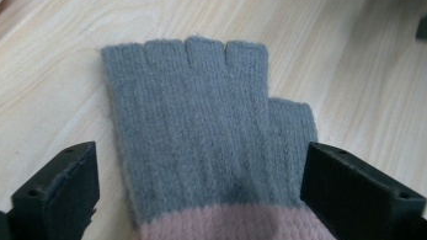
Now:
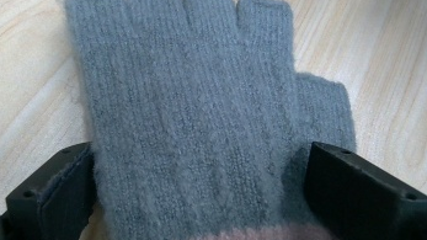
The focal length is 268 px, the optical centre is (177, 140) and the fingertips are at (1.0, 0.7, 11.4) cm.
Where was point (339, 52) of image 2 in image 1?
[304, 84]
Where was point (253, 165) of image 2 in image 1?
[231, 160]
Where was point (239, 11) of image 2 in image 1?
[226, 53]
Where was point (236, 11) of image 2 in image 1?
[225, 53]
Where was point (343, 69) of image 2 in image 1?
[307, 97]
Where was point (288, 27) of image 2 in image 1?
[263, 63]
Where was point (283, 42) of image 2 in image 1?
[259, 75]
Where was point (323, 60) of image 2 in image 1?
[292, 90]
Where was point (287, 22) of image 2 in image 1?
[263, 60]
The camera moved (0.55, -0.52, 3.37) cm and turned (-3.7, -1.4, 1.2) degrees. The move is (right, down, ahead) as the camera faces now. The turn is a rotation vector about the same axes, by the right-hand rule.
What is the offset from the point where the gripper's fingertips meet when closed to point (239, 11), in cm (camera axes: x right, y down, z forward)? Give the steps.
Same point in image 1: (226, 53)
Lens distortion: small
Without the rotation = (226, 53) rotated by (3.7, 1.4, -1.2) degrees = (232, 32)
Parallax in y = 32 - 11 = 21 px
Pixels from centre = 32 - 140 = -108 px
Depth = (focal length · move down - pixels from centre · move ahead) / parallax = (268 · (-0.52) - (-108) · 3.37) / 21 = (-139.36 - (-363.96)) / 21 = 224.6 / 21 = 10.7 cm
Right of the camera = (x - centre x) · depth / focal length = (239 - 177) · 10.7 / 268 = 2.5 cm
Down from the camera = (y - centre y) · depth / focal length = (11 - 140) · 10.7 / 268 = -5.2 cm
Offset = (right, down, depth) - fingertips = (2.5, -5.2, 10.7) - (1.0, 0.7, 11.4) = (1.5, -5.9, -0.7) cm
Between the fingers? no
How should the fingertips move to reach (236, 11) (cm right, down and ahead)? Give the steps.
Same point in image 1: (225, 53)
Lens distortion: small
Without the rotation = (225, 53) rotated by (3.7, 1.4, -1.2) degrees = (231, 32)
Parallax in y = 32 - 11 = 21 px
Pixels from centre = 32 - 140 = -108 px
Depth = (focal length · move down - pixels from centre · move ahead) / parallax = (268 · (-0.52) - (-108) · 3.37) / 21 = (-139.36 - (-363.96)) / 21 = 224.6 / 21 = 10.7 cm
Right of the camera = (x - centre x) · depth / focal length = (236 - 177) · 10.7 / 268 = 2.4 cm
Down from the camera = (y - centre y) · depth / focal length = (11 - 140) · 10.7 / 268 = -5.2 cm
Offset = (right, down, depth) - fingertips = (2.4, -5.2, 10.7) - (1.0, 0.7, 11.4) = (1.4, -5.9, -0.7) cm
Between the fingers? no
